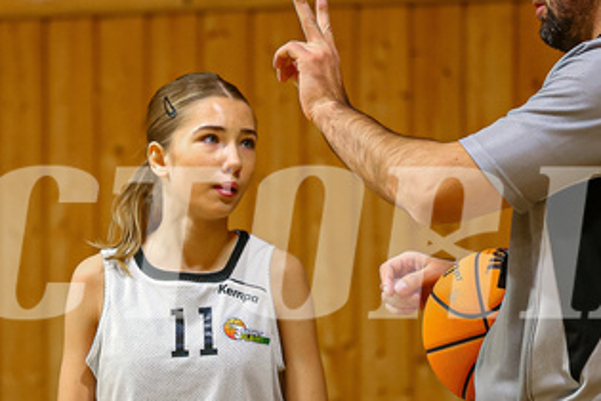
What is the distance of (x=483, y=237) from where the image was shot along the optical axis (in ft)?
42.5

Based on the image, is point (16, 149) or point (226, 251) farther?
point (16, 149)

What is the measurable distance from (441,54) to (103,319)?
7.77 metres

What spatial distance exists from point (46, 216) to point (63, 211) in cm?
9

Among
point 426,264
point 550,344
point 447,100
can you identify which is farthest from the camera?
point 447,100

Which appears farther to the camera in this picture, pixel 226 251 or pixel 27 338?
pixel 27 338

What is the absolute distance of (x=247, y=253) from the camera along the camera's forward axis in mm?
6070

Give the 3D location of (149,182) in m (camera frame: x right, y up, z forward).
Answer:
(-0.31, 0.04, 6.33)

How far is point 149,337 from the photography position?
5.78 meters

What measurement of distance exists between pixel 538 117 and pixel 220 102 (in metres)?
1.40

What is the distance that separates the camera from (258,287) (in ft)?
19.5

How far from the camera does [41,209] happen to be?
14059 mm

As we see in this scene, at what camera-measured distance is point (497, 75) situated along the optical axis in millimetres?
13353

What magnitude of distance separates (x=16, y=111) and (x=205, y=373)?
28.0ft

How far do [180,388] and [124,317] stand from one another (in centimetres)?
19

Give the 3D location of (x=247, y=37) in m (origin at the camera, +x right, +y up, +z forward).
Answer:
(-0.24, 0.74, 13.79)

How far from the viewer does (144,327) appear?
579 centimetres

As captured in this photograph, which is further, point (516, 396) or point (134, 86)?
point (134, 86)

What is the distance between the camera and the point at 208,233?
19.8ft

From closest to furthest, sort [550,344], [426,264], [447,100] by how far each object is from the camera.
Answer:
[550,344] → [426,264] → [447,100]

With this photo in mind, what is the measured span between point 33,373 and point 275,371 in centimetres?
823

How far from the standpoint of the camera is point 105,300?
5909 millimetres

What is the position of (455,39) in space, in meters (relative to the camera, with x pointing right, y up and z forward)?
(0.69, 0.72, 13.49)
